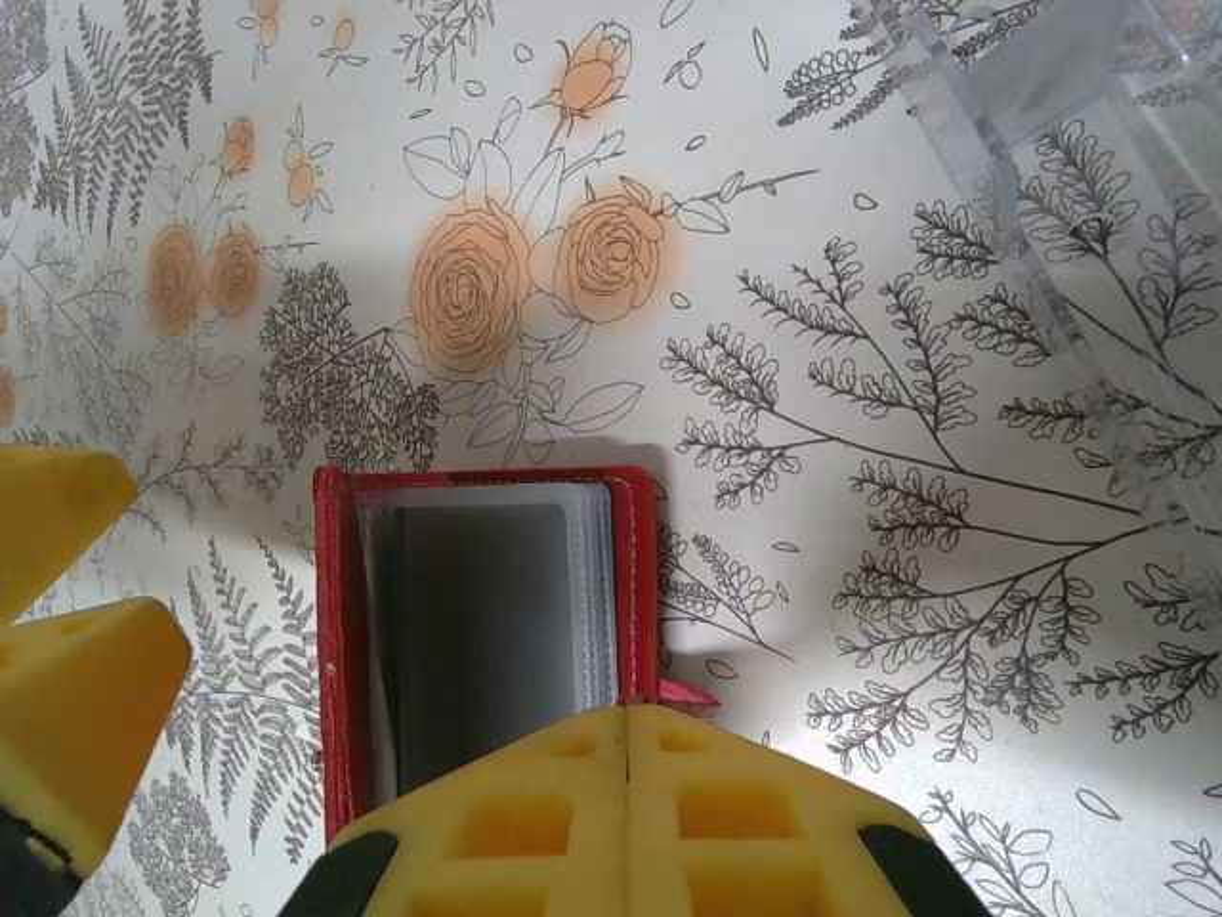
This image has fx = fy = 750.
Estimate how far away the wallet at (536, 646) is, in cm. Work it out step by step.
True size ≈ 6.9 cm
Edge pixels: (319, 654), (657, 643)
Size in the image = √((657 - 319)² + (654 - 643)²) = 338 px
Depth = focal length · true size / size in the image = 750 · 6.9 / 338 = 15.3 cm
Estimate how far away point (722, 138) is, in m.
0.138
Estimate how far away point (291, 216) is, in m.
0.218
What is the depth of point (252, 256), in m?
0.230
